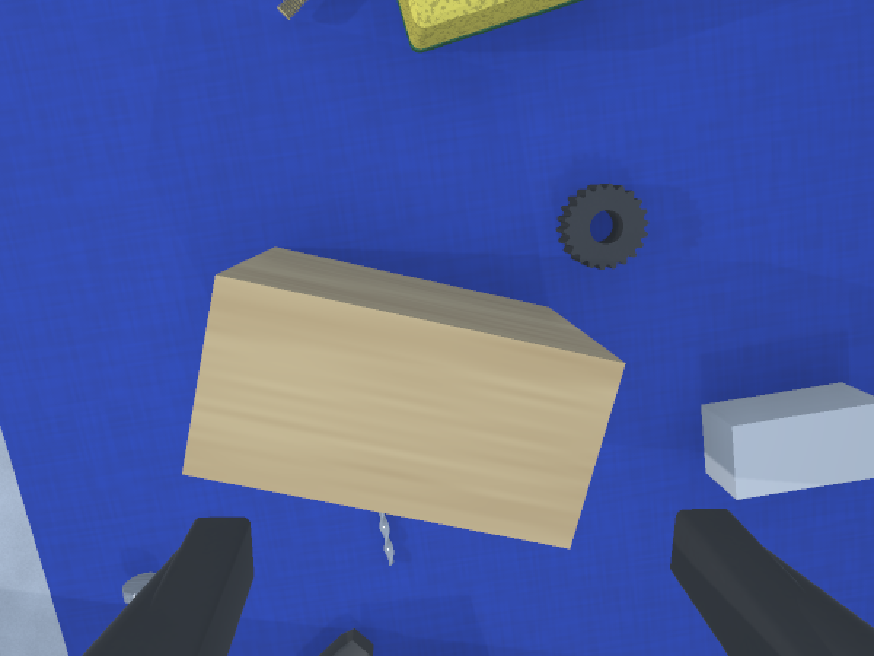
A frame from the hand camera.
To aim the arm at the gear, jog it 7.1cm right and 3.3cm up.
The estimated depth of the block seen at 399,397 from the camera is 15.9cm.
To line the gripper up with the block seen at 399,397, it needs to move 0.9cm left.
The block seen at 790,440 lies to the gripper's right.
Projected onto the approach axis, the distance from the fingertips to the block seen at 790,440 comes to 12.1cm.
